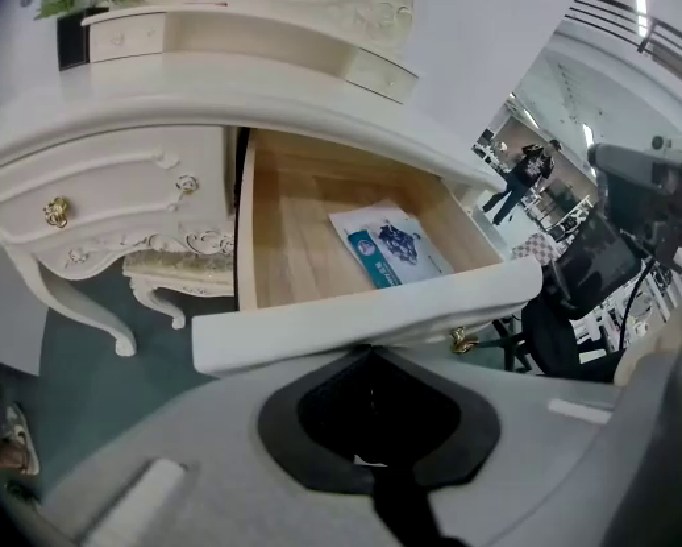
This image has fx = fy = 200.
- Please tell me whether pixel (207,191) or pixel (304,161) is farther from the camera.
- pixel (304,161)
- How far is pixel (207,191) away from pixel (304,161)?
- 15.0 centimeters
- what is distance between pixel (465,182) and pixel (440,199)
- 5.3 centimeters
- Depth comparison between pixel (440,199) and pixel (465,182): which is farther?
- pixel (440,199)
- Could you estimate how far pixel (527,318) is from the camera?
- 69.7 centimeters
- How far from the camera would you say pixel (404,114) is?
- 29.4 centimeters
